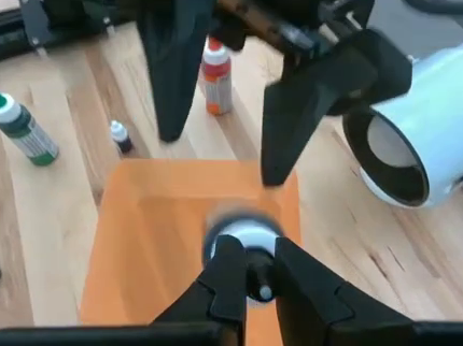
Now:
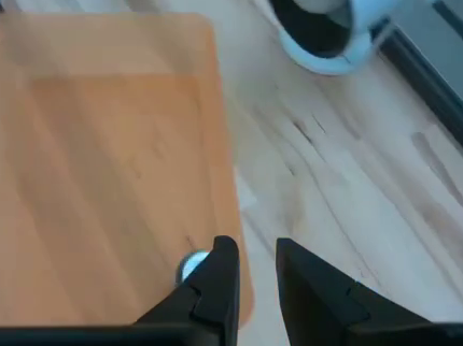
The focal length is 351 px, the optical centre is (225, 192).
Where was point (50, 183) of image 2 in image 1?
[147, 293]
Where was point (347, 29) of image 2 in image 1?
[424, 187]
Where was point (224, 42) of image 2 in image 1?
[308, 173]
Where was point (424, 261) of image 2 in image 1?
out of view
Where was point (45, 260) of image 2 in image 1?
out of view
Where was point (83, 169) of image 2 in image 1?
[175, 283]
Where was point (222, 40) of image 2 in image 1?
[306, 170]
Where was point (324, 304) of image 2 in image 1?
on the gripper
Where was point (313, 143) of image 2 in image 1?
[389, 278]
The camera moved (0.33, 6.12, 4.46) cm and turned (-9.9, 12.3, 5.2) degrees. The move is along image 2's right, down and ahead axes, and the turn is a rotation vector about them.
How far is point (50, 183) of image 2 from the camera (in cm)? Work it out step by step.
In image 1: (147, 293)
Lens distortion: small
Corrected for the turn = (147, 293) rotated by (9.9, -12.3, -5.2) degrees = (75, 245)
Disparity in y = 245 - 183 = 62 px
Pixels from centre = 245 - 192 = 53 px
Depth = (focal length · move down - pixels from centre · move ahead) / disparity = (351 · 6.12 - 53 · 4.46) / 62 = (2148.12 - 236.38) / 62 = 1911.74 / 62 = 30.8 cm
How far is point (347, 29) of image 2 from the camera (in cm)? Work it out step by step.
In image 1: (424, 187)
Lens distortion: small
Corrected for the turn = (424, 187) rotated by (9.9, -12.3, -5.2) degrees = (333, 115)
Disparity in y = 115 - 29 = 86 px
Pixels from centre = 115 - 192 = -77 px
Depth = (focal length · move down - pixels from centre · move ahead) / disparity = (351 · 6.12 - (-77) · 4.46) / 86 = (2148.12 - (-343.42)) / 86 = 2491.54 / 86 = 29.0 cm
